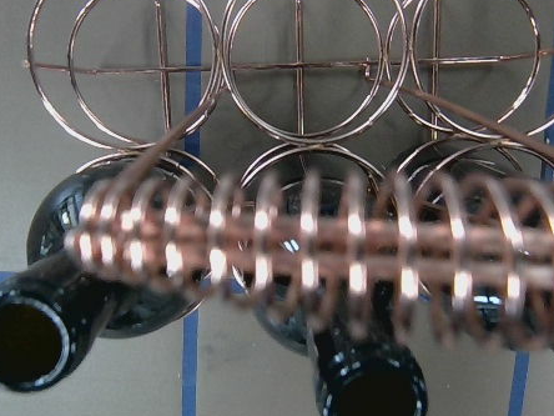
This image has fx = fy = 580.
Input: Looking at this photo, is the outer bottles near x=20, y=341 farther from the camera than point x=356, y=83? Return a boolean.
Output: false
Input: Give me the depth of point x=110, y=75.
Output: 37.1 cm
Input: Distance from the outer bottles near x=20, y=341 to point x=24, y=390?
Output: 1.2 cm
Input: Is point x=24, y=390 nearer than 6 cm to the camera or not? Return a boolean.
Output: false
Input: Range to point x=512, y=66?
Output: 37.2 cm
